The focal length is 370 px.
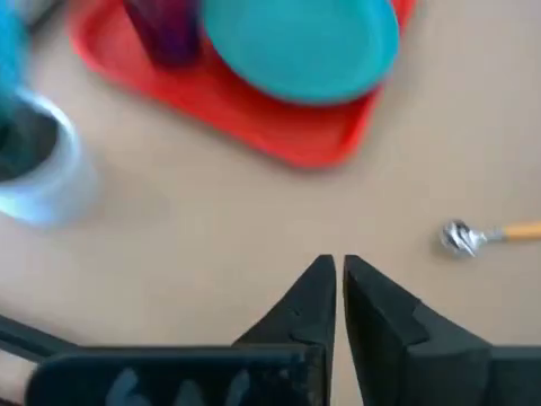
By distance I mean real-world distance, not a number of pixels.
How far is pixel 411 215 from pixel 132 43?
40.5 cm

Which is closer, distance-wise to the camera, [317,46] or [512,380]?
[512,380]

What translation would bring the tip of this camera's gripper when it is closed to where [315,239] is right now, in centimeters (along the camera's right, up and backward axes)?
(3.1, -2.3, -31.5)

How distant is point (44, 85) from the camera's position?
0.44 m

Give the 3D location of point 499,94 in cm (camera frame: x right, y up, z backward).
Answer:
(34.0, 16.2, -50.9)

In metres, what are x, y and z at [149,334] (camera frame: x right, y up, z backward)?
(-0.122, -0.133, -0.382)

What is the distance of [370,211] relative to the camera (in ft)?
1.44

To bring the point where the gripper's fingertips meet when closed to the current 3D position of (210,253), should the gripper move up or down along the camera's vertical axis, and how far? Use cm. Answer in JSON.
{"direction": "down", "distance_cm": 3.5}

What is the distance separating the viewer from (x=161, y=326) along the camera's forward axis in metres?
0.39

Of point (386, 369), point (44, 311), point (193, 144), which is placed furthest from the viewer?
point (193, 144)

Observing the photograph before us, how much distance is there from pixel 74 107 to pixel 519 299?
0.58 m

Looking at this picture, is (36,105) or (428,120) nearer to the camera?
(36,105)

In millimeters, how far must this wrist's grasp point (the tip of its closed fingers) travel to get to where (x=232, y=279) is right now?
309

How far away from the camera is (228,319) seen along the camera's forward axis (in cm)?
39.2

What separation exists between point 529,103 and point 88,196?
59.8 cm

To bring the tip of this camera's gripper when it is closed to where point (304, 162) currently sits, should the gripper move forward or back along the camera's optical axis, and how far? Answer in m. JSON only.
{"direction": "forward", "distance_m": 0.304}

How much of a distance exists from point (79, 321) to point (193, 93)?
10.94 inches

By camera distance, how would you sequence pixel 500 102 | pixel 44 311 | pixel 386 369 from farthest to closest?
1. pixel 500 102
2. pixel 44 311
3. pixel 386 369

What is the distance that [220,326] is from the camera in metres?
0.39

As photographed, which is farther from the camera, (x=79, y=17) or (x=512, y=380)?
(x=79, y=17)

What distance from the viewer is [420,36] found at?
1.741 ft

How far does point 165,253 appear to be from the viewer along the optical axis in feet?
1.33

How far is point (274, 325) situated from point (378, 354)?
0.071ft

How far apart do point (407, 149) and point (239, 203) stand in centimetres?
22.9

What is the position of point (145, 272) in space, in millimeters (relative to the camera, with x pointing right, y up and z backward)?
(-130, -73, -399)

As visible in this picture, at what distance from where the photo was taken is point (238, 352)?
35 millimetres

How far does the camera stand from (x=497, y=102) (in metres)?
0.50
